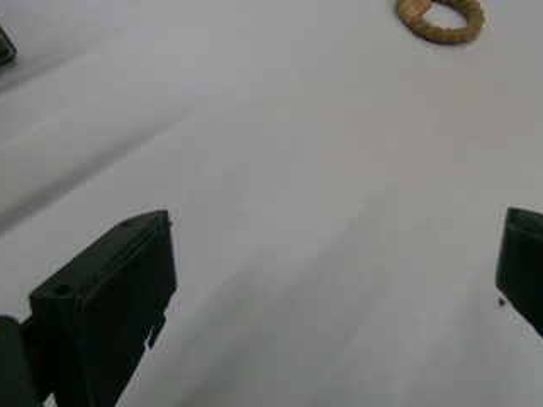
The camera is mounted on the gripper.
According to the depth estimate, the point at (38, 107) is 177 millimeters from the camera.
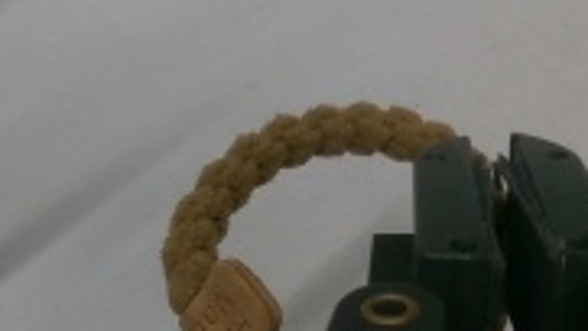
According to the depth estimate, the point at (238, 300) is 95 millimeters from the camera.
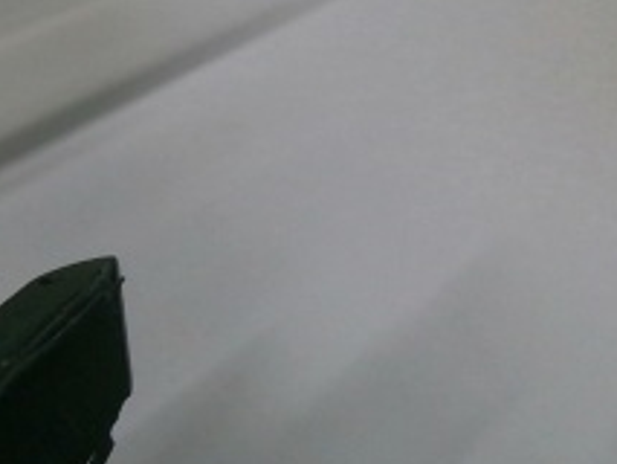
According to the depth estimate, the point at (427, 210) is 156 millimeters from the camera.
